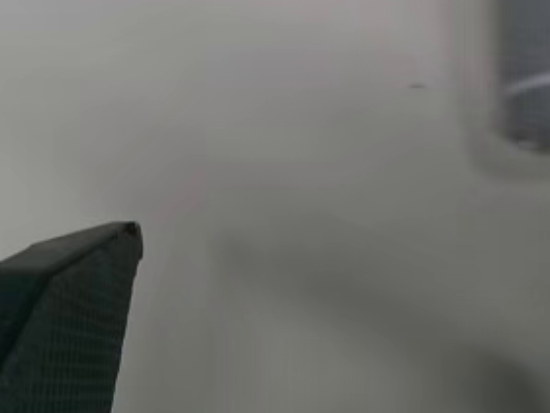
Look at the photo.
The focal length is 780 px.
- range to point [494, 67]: 0.139 m
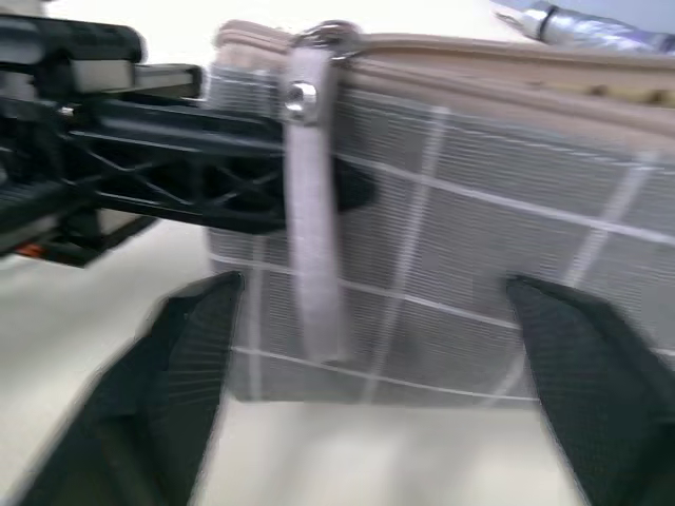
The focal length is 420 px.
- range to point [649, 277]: 0.110 m
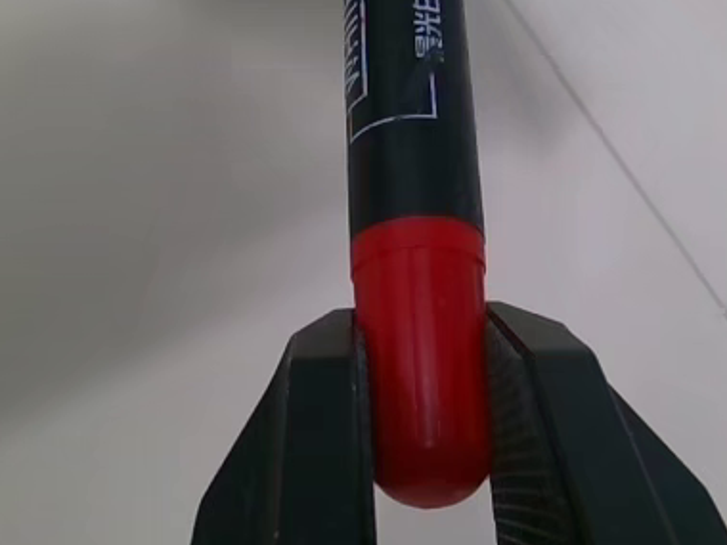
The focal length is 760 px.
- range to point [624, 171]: 0.259 m
